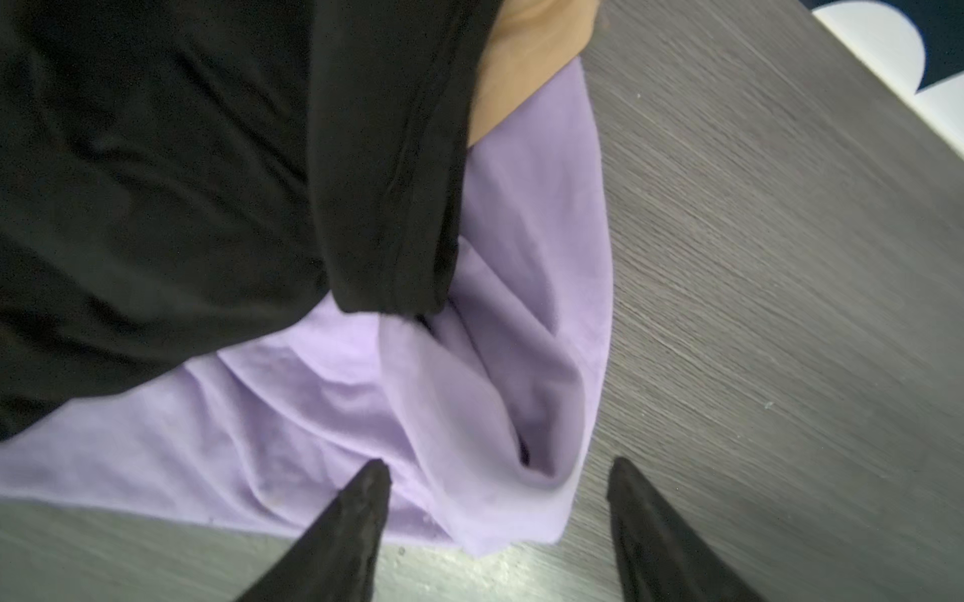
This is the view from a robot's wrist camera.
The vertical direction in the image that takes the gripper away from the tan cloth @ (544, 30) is down.
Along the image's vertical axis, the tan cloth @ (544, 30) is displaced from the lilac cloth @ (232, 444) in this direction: up.
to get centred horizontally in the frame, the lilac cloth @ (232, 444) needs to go right.
